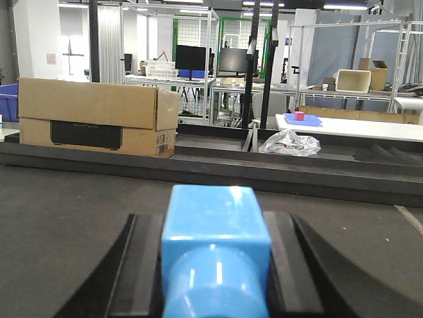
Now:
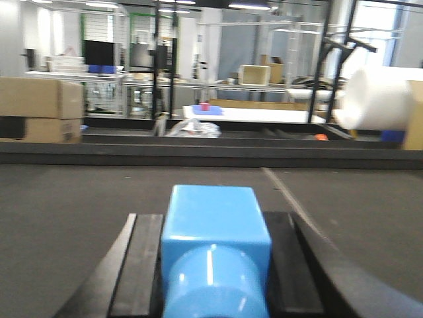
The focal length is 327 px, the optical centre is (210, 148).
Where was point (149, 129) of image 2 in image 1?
[239, 139]
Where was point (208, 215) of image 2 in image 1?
moved
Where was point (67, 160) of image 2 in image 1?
[160, 174]
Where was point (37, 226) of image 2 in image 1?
hidden
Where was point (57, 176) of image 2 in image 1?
[149, 191]
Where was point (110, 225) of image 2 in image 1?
hidden
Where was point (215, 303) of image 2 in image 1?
moved
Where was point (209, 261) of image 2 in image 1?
moved
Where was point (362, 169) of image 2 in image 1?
out of view
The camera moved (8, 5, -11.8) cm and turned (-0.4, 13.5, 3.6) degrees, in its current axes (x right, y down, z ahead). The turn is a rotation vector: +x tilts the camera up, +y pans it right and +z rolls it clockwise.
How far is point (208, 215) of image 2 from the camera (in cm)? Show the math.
Match in image 1: it moved, so can't triangulate
Depth ~ 9.6 cm
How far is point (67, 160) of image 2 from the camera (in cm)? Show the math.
Match in image 1: (160, 174)
Lens distortion: small
Corrected for the turn = (160, 174) rotated by (0.4, -13.5, -3.6) degrees = (79, 179)
Disparity in y = 179 - 160 = 19 px
Pixels from centre = 179 - 148 = 31 px
Depth = (focal length * move down - pixels from centre * move ahead) / disparity = (327 * 5 - 31 * (-11.8)) / 19 = (1635 - (-365.8)) / 19 = 2000.8 / 19 = 105.3 cm
